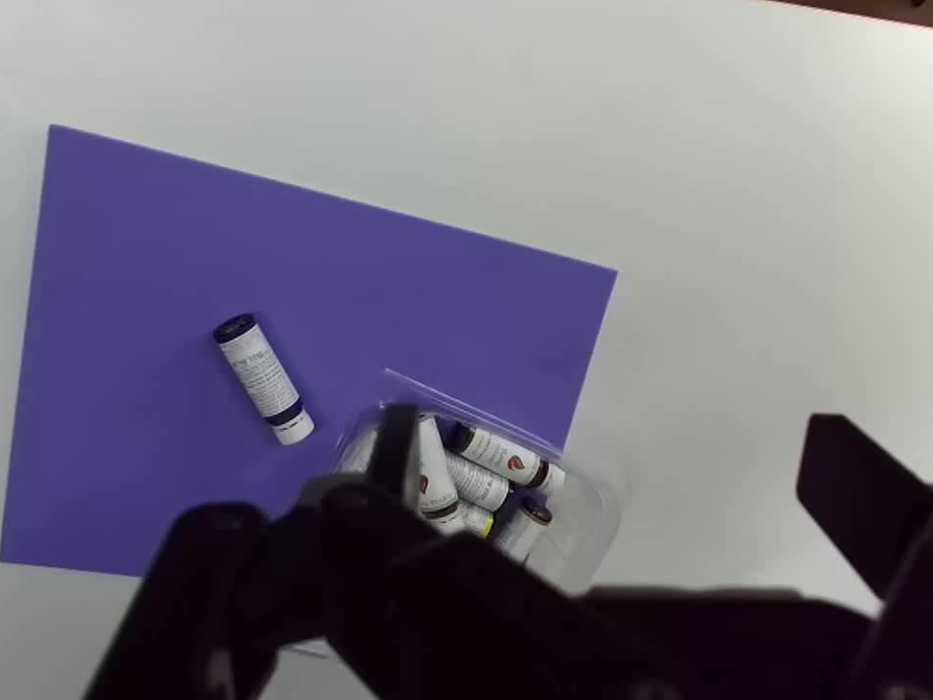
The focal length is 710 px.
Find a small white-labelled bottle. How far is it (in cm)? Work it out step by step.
Pixel: (250, 356)
Opposite edges: (228, 319), (300, 440)
Size in pixels = √((300 − 228)² + (440 − 319)²) = 141 px
True size ≈ 8.1 cm
Distance = focal length × true size / size in pixels = 710 × 8.1 / 141 = 40.8 cm
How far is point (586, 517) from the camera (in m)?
0.505
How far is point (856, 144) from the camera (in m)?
0.461
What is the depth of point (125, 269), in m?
0.388
